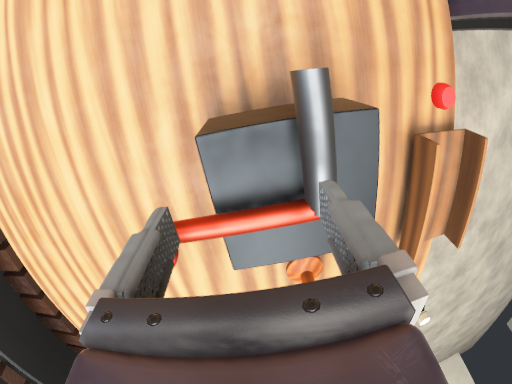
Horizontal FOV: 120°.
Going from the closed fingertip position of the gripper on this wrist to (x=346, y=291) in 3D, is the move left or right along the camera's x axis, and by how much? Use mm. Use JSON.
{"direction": "right", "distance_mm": 31}

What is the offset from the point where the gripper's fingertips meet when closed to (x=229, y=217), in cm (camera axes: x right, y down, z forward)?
(-1.6, 0.9, 5.8)

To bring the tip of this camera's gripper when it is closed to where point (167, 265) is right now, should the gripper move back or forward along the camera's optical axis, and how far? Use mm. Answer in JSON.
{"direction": "back", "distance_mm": 24}

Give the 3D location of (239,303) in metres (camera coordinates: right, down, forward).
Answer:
(-0.004, 0.030, 0.061)

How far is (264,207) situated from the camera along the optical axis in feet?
0.697

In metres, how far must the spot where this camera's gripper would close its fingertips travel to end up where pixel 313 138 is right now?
0.075

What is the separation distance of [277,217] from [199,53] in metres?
0.217

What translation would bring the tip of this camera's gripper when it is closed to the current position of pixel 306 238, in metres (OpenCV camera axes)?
(0.062, 0.037, 0.104)

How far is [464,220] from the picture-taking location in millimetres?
325

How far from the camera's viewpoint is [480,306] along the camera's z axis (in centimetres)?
241.3

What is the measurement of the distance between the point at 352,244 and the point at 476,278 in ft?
11.032

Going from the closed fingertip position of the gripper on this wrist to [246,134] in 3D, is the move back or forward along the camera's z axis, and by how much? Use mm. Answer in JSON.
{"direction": "forward", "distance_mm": 50}

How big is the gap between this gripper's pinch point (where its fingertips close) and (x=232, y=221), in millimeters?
58

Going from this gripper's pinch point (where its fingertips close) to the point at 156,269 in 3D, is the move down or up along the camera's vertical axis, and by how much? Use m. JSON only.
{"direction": "down", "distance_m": 0.027}

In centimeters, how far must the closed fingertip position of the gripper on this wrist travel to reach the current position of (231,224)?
5.9

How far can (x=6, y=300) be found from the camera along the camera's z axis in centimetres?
128.2

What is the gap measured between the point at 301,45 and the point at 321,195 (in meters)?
0.222

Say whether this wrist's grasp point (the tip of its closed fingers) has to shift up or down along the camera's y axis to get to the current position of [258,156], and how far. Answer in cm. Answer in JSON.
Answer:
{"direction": "up", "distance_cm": 4.5}

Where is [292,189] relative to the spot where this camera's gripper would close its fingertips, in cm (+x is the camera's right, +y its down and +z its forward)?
(4.1, -1.6, 7.6)

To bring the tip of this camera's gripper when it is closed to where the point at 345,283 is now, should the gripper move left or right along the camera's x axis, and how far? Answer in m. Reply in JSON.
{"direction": "right", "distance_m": 0.031}
